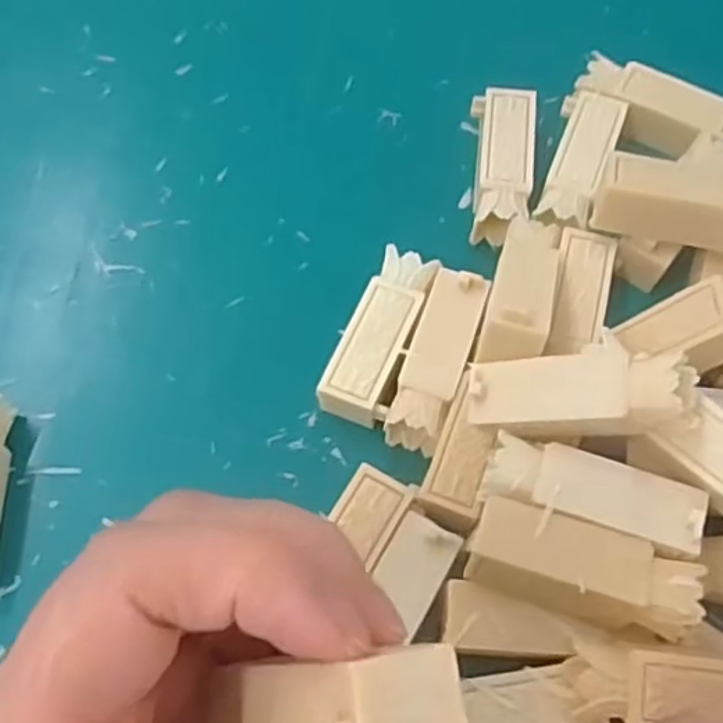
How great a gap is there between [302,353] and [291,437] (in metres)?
0.03

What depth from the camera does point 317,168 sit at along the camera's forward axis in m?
0.32

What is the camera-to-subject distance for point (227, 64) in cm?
34.3

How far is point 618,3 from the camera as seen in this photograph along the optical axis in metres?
0.36

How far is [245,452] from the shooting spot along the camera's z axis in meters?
0.27

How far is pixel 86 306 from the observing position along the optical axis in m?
0.30

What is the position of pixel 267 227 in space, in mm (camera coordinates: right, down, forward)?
(-36, -51, 311)

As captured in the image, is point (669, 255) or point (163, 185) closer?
point (669, 255)

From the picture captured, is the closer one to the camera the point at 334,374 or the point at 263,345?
the point at 334,374

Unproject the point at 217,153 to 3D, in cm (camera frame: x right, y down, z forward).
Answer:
(-5.8, -8.3, 32.5)

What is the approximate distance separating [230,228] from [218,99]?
6.4 cm

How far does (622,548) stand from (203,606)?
0.14 m

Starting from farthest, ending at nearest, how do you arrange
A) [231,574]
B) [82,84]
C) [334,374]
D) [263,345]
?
[82,84] → [263,345] → [334,374] → [231,574]

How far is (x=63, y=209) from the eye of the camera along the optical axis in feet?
1.03

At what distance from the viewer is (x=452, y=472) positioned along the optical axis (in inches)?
9.85

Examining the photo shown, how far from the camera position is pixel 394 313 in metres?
0.27

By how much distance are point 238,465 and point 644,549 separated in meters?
0.13

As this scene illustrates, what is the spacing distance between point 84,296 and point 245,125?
9.7 cm

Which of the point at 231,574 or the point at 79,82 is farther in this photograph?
the point at 79,82

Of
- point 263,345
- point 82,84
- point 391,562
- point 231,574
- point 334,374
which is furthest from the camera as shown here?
point 82,84

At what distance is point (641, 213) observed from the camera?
27.3cm

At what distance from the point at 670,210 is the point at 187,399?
0.18m

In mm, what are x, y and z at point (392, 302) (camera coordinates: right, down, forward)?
(11, -20, 275)
